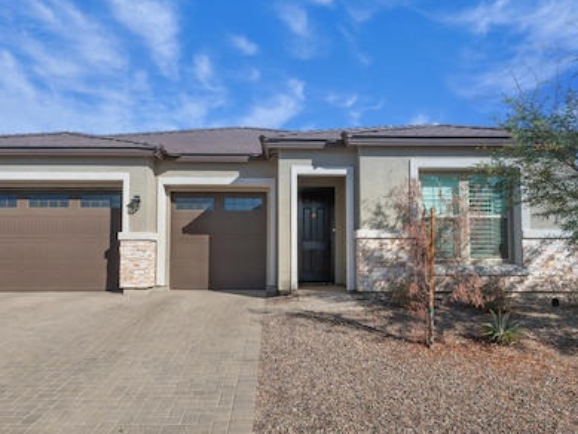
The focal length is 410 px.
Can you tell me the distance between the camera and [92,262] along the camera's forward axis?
10989 millimetres

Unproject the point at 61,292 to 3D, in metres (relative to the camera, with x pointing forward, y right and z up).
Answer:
(10.83, -6.03, -2.00)

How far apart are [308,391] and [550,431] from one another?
2.26 m

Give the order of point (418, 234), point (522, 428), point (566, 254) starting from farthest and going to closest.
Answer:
1. point (566, 254)
2. point (418, 234)
3. point (522, 428)

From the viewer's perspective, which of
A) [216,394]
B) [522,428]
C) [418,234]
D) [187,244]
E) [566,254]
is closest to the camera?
[522,428]

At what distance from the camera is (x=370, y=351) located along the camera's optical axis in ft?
18.9

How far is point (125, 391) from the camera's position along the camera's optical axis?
14.5ft

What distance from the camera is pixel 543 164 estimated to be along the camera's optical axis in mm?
6526

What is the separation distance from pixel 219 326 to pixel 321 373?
9.40 feet

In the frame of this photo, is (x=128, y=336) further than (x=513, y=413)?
Yes

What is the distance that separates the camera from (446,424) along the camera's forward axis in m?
3.76

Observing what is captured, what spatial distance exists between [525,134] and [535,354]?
3334mm

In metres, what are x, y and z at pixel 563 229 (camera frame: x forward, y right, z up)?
(6.62, 4.38, -0.21)

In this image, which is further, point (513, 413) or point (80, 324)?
point (80, 324)

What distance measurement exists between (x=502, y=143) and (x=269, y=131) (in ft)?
27.7

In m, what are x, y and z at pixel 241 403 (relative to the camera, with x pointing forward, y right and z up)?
(4.15, -0.49, -1.90)

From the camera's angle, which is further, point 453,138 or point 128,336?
point 453,138

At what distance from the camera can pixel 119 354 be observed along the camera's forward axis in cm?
570

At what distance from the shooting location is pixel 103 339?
6430 millimetres

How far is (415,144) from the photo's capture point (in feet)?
32.3

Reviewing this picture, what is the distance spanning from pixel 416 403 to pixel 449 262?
5331 mm

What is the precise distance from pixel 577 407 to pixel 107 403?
15.6 ft

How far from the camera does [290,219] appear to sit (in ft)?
33.2
